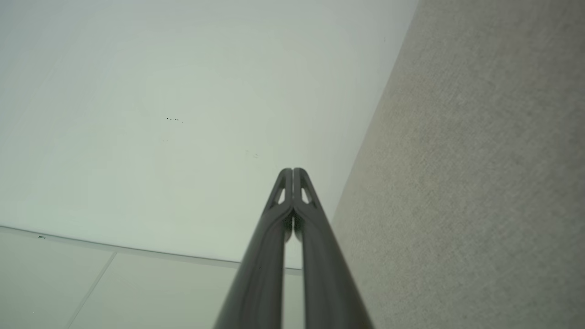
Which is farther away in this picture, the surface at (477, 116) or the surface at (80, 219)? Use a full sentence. Of the two, the surface at (477, 116) and the surface at (80, 219), the farther is the surface at (80, 219).
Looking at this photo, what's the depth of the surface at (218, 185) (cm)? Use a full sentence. Seen from the camera, the surface at (218, 185) lies at a depth of 80.8cm.
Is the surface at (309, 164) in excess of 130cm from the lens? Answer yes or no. No
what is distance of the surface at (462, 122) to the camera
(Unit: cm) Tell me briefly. The surface at (462, 122) is at a depth of 18.9cm.
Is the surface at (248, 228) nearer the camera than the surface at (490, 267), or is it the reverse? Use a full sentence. Out of the surface at (248, 228) and the surface at (490, 267), closest to the camera is the surface at (490, 267).
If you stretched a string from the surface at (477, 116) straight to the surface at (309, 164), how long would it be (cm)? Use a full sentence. Between the surface at (477, 116) and the surface at (309, 164), the distance is 55.1cm.
